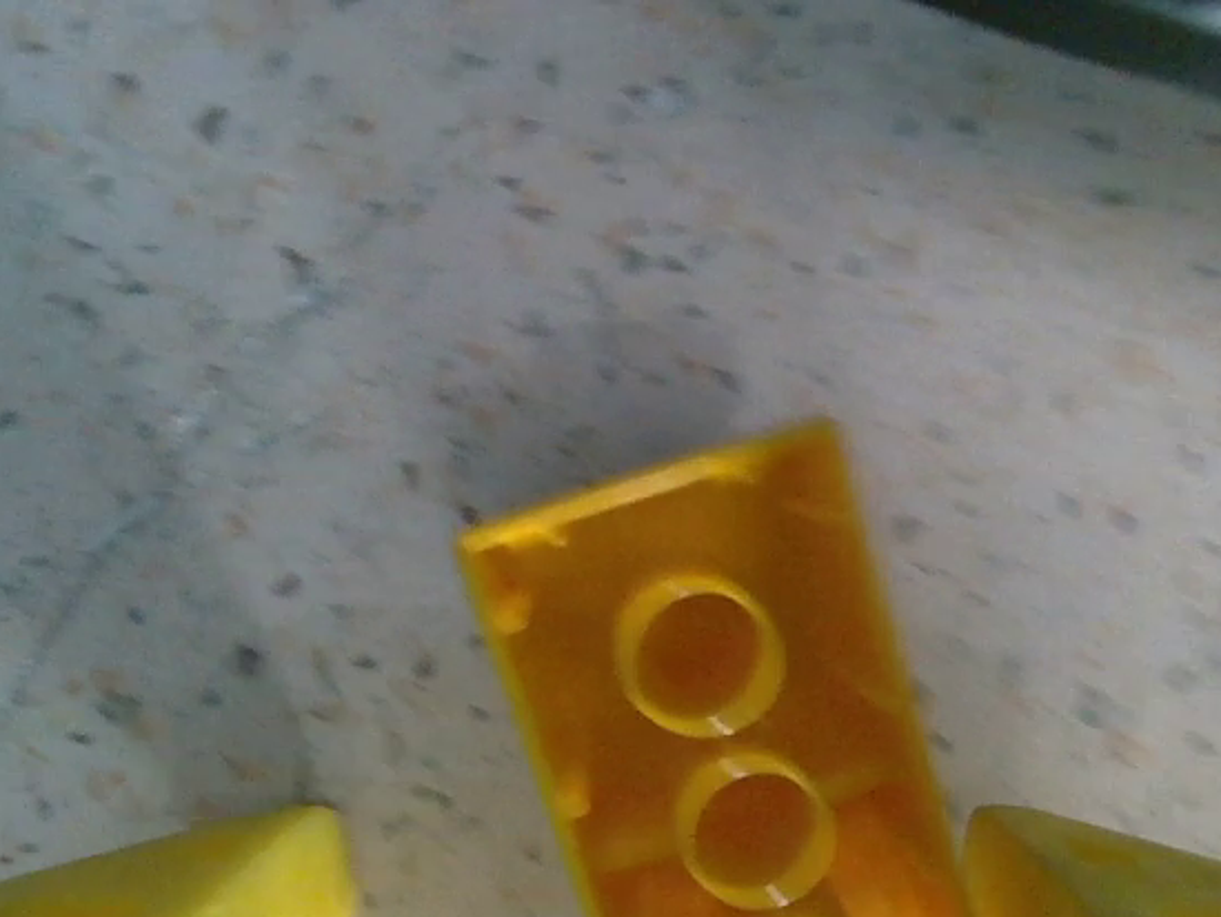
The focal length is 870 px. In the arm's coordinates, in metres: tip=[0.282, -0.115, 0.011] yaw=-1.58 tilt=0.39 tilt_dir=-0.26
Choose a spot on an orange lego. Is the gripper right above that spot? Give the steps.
Orange lego: at (724, 756)
Going straight down, the gripper lands at: (646, 849)
Error right in the picture: about 0.005 m
Error up in the picture: about 0.017 m
Picture right, in the arm's axes = (cos(yaw), sin(yaw)) = (cos(-1.58), sin(-1.58)) = (-0.009, -1.000)
Picture up, in the arm's axes = (-sin(yaw), cos(yaw)) = (1.000, -0.009)
Move = error right * picture right + error up * picture up = 0.005 * (-0.009, -1.000) + 0.017 * (1.000, -0.009) = (0.017, -0.005) m
New position = tip + move = (0.282, -0.115) + (0.017, -0.005) = (0.299, -0.120) m
Length of the move = sqrt(0.017^2 + (-0.005)^2) = 0.018 m
Lined up (within 0.02 m)? 0.018 < 0.02, so yes
